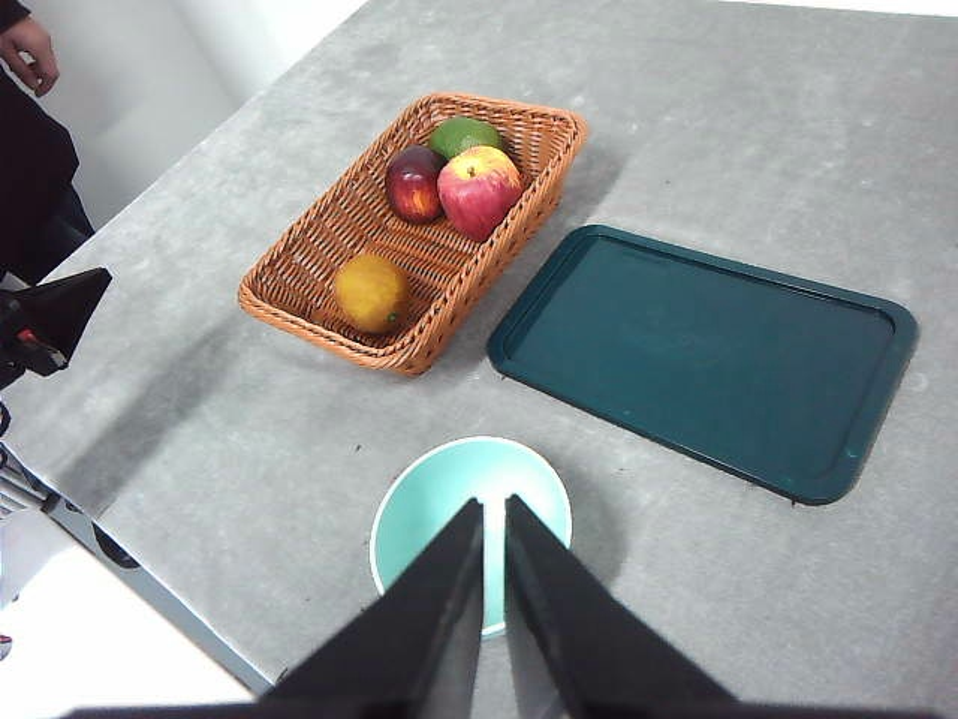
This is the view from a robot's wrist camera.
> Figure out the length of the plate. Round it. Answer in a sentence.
At its longest, the plate measures roughly 11 inches.
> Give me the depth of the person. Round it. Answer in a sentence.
The person has a depth from the camera of 32 inches.
